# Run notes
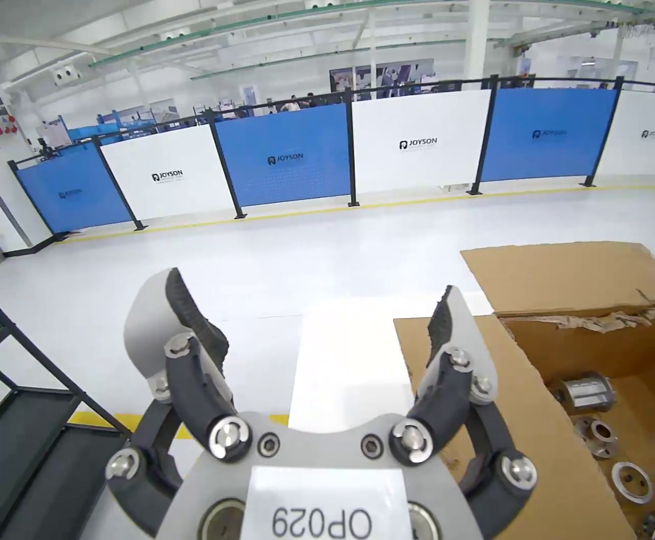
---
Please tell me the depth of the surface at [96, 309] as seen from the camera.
About 1.8 metres.

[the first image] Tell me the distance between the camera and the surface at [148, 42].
About 6.5 metres.

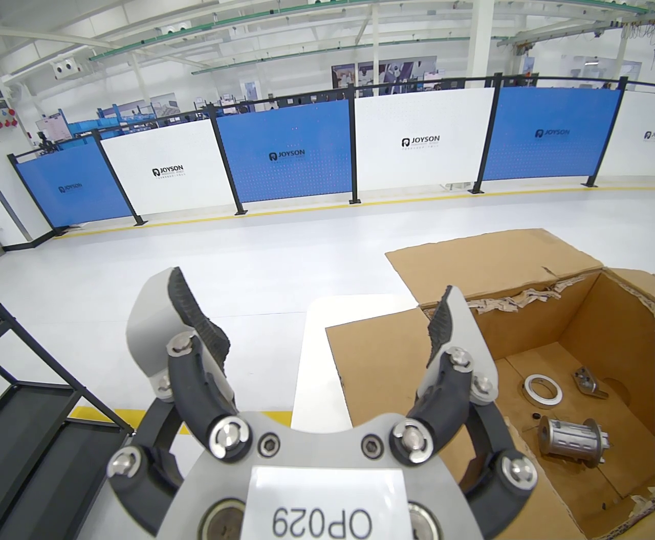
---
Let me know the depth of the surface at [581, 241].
About 1.9 metres.

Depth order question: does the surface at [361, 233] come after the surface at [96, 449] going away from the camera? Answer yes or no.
Yes.

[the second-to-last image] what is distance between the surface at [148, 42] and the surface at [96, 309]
About 9.1 metres.

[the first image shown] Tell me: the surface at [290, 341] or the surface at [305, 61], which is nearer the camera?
The surface at [290, 341].

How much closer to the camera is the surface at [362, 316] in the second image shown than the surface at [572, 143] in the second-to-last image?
1.9 metres.

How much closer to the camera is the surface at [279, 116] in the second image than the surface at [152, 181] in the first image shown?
0.4 metres.

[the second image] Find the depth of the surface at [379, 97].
About 2.3 metres.

